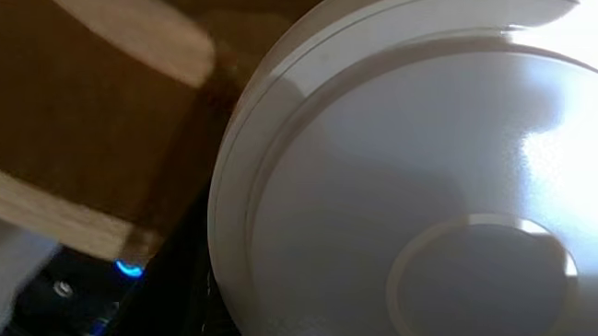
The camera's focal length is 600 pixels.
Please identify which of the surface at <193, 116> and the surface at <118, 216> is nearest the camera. the surface at <118, 216>
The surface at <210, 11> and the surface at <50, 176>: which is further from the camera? the surface at <210, 11>
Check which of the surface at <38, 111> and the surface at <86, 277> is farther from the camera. the surface at <86, 277>
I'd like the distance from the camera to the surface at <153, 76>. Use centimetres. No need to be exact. 30 cm
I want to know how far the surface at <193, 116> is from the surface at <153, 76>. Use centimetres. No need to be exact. 3 cm
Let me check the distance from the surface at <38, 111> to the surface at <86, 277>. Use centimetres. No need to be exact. 14 cm
